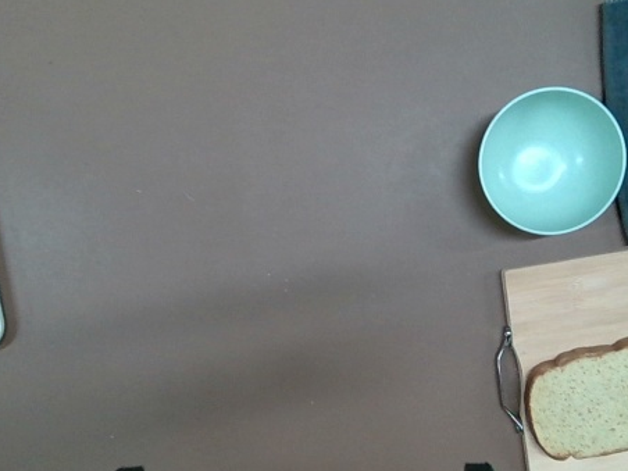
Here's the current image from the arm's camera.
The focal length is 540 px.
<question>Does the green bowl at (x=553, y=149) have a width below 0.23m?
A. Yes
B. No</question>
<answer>A. Yes</answer>
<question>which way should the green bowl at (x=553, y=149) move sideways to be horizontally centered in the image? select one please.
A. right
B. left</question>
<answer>B. left</answer>
